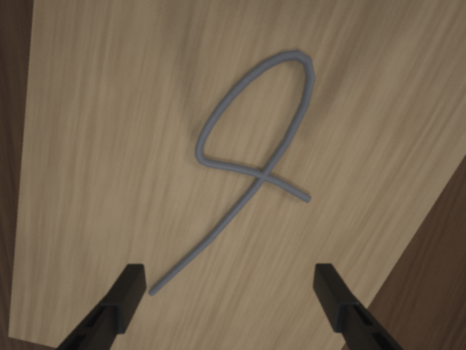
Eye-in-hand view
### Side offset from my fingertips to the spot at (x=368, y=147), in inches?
right 4.3 in

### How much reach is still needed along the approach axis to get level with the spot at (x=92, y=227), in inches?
around 4.0 in

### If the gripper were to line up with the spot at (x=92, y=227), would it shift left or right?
left

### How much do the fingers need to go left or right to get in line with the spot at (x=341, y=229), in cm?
right 9.8 cm

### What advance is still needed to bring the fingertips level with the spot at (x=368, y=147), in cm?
around 9.7 cm

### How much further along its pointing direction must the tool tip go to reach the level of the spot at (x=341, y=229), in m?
around 0.099 m

